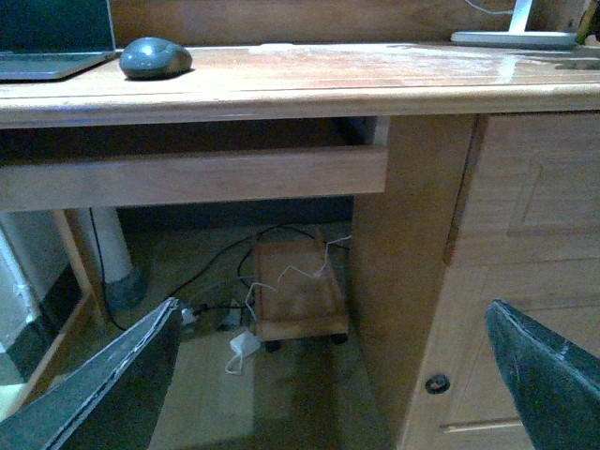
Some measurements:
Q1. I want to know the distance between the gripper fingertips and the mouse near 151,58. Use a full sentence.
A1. The distance separating the mouse near 151,58 from the fingertips is 0.376 m.

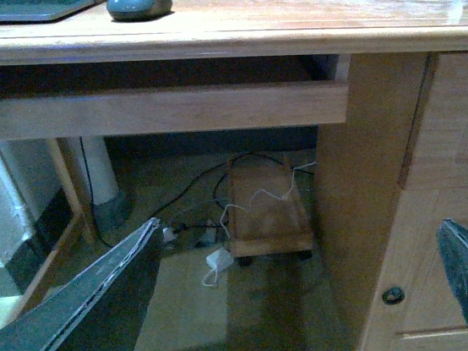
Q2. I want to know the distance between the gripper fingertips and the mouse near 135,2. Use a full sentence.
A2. The distance separating the mouse near 135,2 from the fingertips is 0.377 m.

